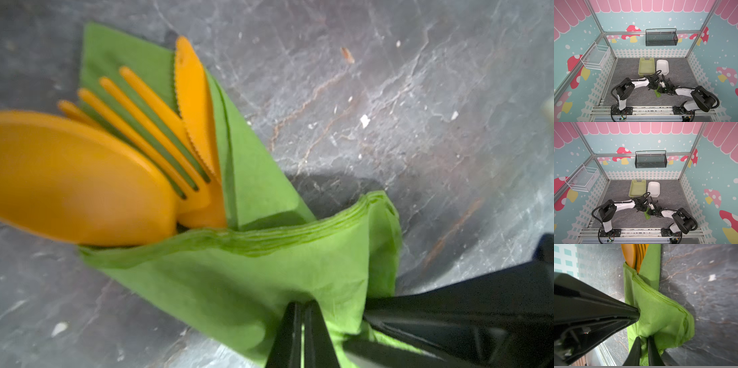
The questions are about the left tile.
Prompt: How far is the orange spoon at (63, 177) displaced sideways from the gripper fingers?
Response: Close to 0.065 metres left.

